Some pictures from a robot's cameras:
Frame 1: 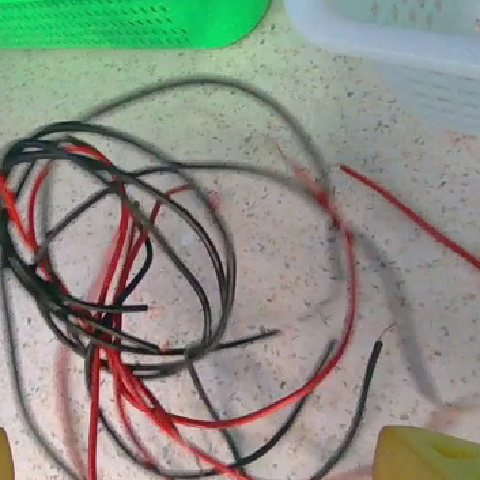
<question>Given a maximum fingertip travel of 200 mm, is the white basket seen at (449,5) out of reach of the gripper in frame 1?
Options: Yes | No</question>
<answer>Yes</answer>
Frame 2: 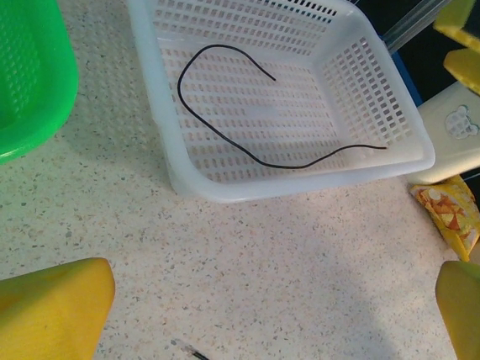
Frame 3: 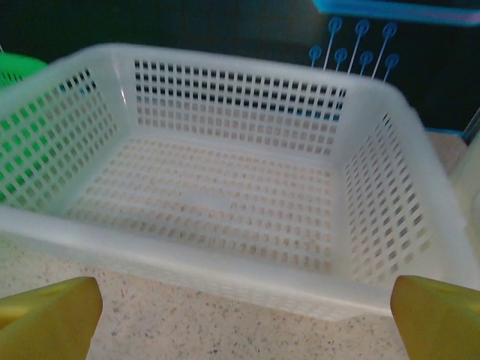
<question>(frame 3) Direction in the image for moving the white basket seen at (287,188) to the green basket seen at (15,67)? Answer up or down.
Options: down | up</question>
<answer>up</answer>
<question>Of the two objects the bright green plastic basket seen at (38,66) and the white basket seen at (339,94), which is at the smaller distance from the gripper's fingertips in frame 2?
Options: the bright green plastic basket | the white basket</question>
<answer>the bright green plastic basket</answer>
